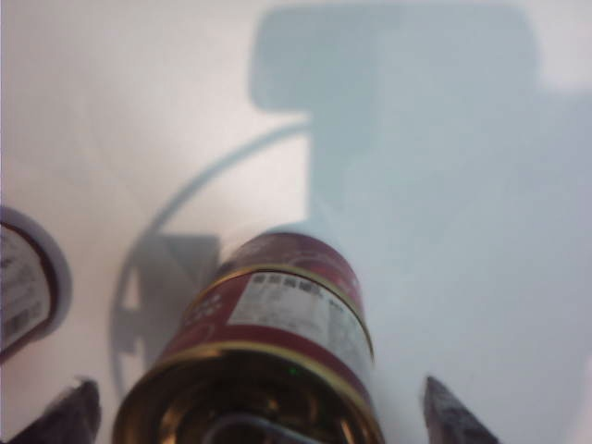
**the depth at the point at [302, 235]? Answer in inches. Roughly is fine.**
6

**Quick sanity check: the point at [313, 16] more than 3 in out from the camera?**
yes

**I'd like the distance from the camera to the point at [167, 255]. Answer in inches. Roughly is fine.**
6

